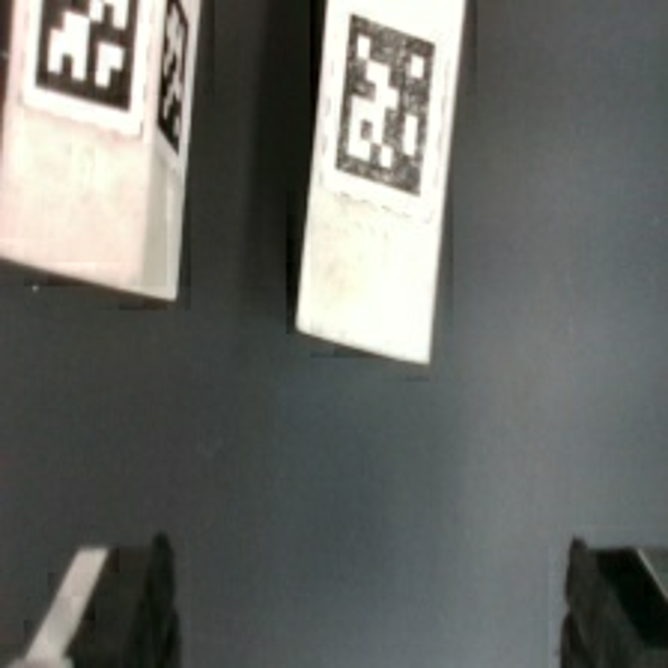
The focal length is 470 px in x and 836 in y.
Measured from the camera, point (460, 571) is 13.5 centimetres away.
Out of point (514, 618) and point (49, 96), closest to the camera is point (49, 96).
Point (108, 317) has a depth from the camera of 12.5 centimetres.
The camera is separated from point (308, 344) by 13.0 centimetres.
In this photo, of point (150, 237) and point (314, 556), the one closer to the camera is point (150, 237).
